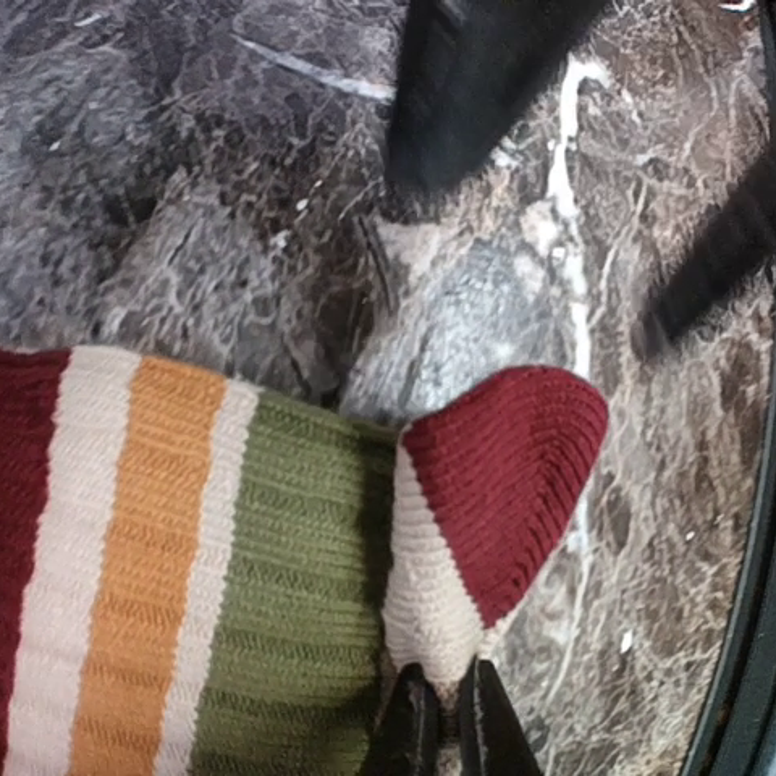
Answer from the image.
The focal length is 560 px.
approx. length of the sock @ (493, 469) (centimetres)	5.2
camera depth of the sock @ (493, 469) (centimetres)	8.2
